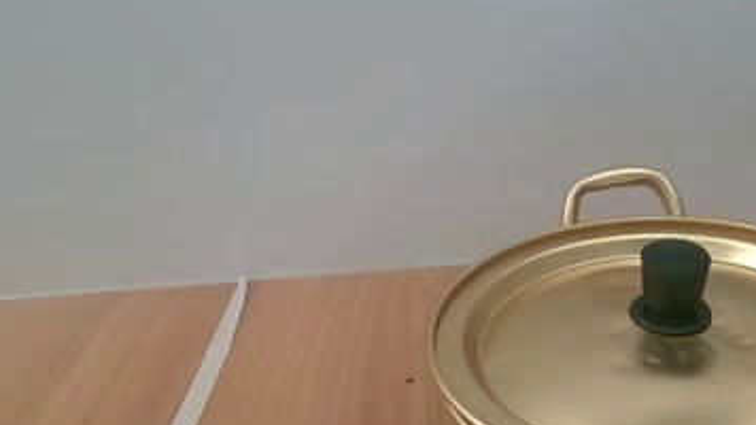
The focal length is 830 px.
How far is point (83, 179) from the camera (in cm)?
47.2
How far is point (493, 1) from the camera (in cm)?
42.6
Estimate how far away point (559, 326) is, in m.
0.295
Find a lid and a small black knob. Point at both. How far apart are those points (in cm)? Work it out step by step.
Lid: pixel (636, 353), depth ≈ 26.9 cm
Small black knob: pixel (674, 266), depth ≈ 26.9 cm
Difference across the image ≈ 3.1 cm
Depth difference = 26.9 − 26.9 = 0.0 cm
Total distance = √(difference across the image² + depth difference²) = √(3.1² + 0.0²) = 3.1 cm
